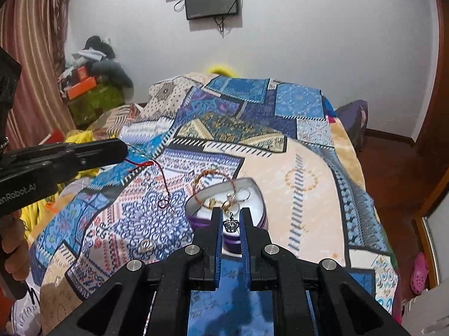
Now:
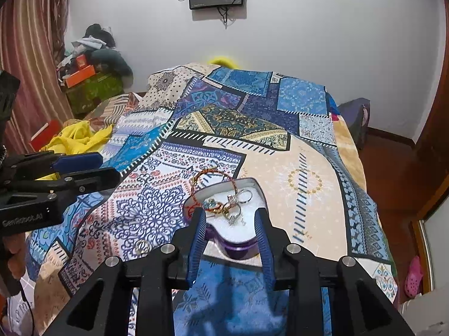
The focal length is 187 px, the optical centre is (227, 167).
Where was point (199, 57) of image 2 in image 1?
[198, 67]
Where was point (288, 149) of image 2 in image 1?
[284, 151]
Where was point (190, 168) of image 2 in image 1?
[192, 171]
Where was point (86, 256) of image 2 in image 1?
[93, 255]
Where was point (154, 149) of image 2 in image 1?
[156, 155]
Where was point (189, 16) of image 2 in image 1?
[186, 27]
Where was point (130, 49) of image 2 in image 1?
[130, 60]
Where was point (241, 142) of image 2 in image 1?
[239, 146]
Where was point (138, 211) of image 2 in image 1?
[143, 212]
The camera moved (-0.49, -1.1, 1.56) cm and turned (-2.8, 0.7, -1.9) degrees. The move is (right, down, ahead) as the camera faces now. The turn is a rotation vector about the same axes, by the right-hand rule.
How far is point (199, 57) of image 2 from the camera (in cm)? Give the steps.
Match in image 1: (198, 67)
Lens distortion: too large to triangulate
Depth by eye ≈ 130.7 cm
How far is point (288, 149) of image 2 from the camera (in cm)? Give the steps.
Match in image 1: (284, 151)
Lens distortion: small
Without the rotation = (284, 151) rotated by (2.8, -0.7, 1.9) degrees = (282, 144)
Disparity in x = 282 - 288 = -6 px, too small to triangulate
Depth by eye ≈ 33.4 cm
